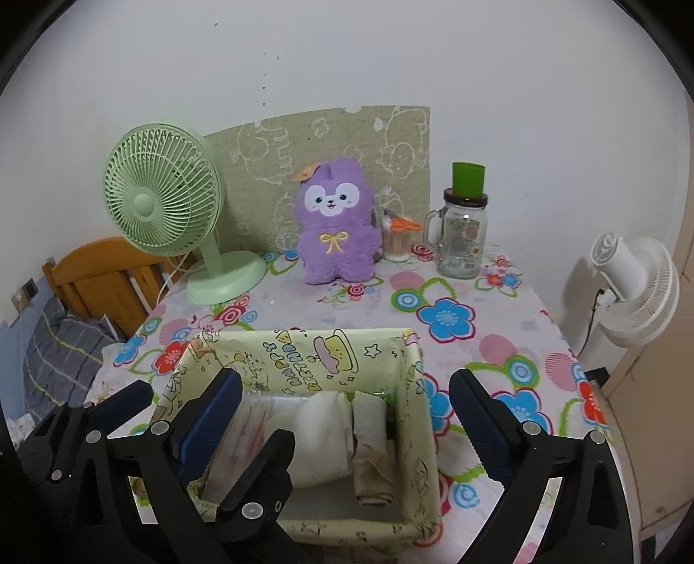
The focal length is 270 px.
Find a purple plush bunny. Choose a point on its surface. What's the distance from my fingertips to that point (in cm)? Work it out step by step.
Where the fingertips would meet: at (347, 371), depth ≈ 12.9 cm
Purple plush bunny: at (336, 226), depth ≈ 40.5 cm
Ahead = object depth - fingertip depth = 40.5 - 12.9 = 27.6 cm
Right of the fingertips ≈ -1.4 cm
Down from the fingertips ≈ -14.7 cm
Distance = sqrt(ahead^2 + right^2 + down^2) = sqrt(27.6^2 + (-1.4)^2 + (-14.7)^2) = 31.3 cm
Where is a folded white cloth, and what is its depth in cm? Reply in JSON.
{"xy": [323, 434], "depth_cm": 17.2}
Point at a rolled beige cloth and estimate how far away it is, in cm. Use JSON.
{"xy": [371, 438], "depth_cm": 17.1}
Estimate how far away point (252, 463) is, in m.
0.082
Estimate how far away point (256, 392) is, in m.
0.253
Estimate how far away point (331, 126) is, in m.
0.413
